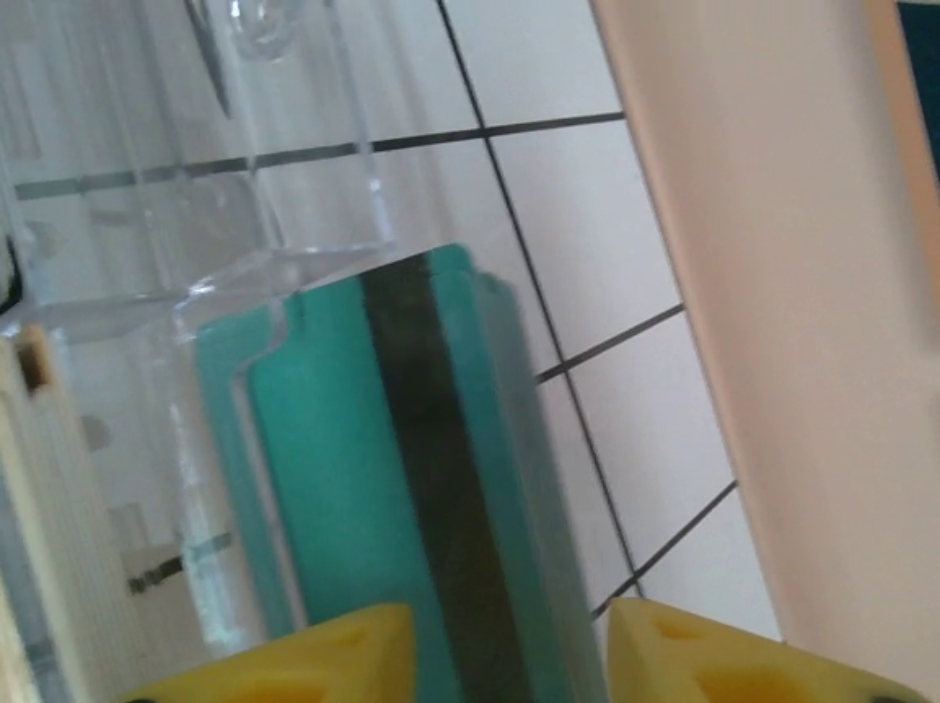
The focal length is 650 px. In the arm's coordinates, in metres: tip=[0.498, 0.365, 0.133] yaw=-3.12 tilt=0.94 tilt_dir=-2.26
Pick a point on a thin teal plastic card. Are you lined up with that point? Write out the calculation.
Thin teal plastic card: at (326, 536)
Going straight down, the gripper lands at: (506, 633)
Gap right in the picture: about -0.019 m
Gap up in the picture: about 0.014 m
Picture right, in the arm's axes = (cos(yaw), sin(yaw)) = (cos(-3.12), sin(-3.12)) = (-1.000, -0.022)
Picture up, in the arm's axes = (-sin(yaw), cos(yaw)) = (0.022, -1.000)
Move = gap right * picture right + gap up * picture up = -0.019 * (-1.000, -0.022) + 0.014 * (0.022, -1.000) = (0.019, -0.014) m
Target = tip + move = (0.498, 0.365) + (0.019, -0.014) = (0.517, 0.351) m
Distance to move = sqrt(0.019^2 + (-0.014)^2) = 0.024 m
Lined up (within 0.02 m)? 0.024 >= 0.02, so no
